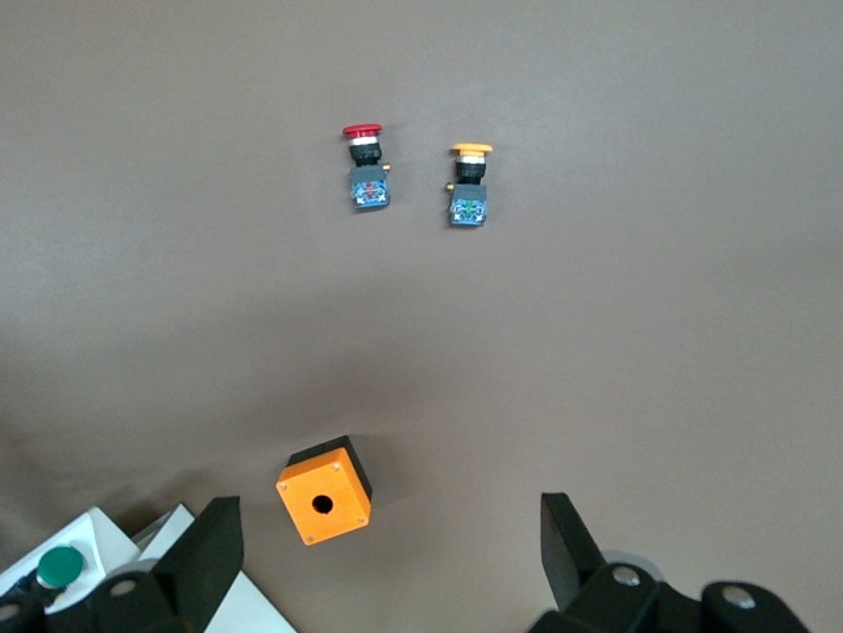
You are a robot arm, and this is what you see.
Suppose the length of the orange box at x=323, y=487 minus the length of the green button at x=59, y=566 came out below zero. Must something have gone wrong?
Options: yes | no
yes
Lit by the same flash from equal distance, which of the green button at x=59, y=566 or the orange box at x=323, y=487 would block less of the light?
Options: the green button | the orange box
the green button
